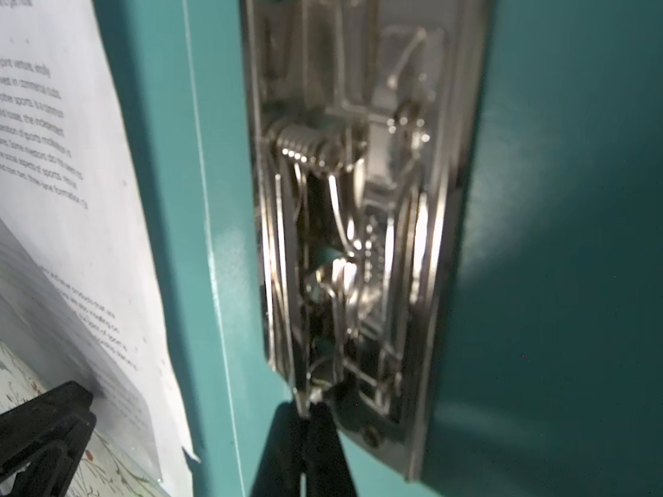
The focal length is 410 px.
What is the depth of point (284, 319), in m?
0.08
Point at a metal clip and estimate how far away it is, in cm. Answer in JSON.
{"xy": [368, 154], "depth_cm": 6.4}
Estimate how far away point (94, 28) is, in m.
0.09
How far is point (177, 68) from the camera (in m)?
0.08
